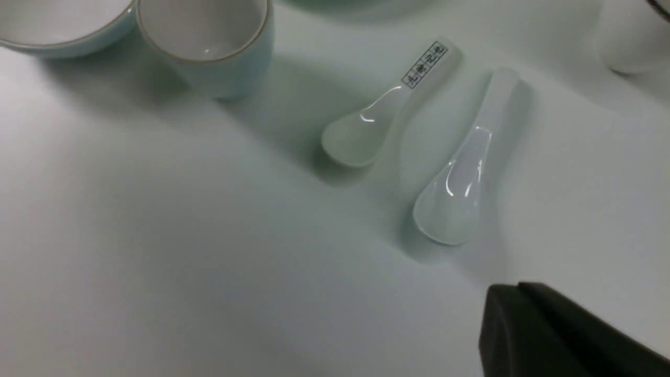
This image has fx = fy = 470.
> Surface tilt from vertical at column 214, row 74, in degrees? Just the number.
5
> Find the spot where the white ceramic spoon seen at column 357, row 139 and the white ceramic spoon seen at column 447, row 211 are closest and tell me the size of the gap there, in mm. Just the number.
26
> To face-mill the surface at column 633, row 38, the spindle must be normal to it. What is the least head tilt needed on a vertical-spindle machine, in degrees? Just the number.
74
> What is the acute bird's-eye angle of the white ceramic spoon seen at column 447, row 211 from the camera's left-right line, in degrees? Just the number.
58
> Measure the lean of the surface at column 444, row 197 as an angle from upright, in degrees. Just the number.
89
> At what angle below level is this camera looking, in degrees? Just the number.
74
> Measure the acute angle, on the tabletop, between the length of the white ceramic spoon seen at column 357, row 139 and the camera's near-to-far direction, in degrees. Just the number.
48
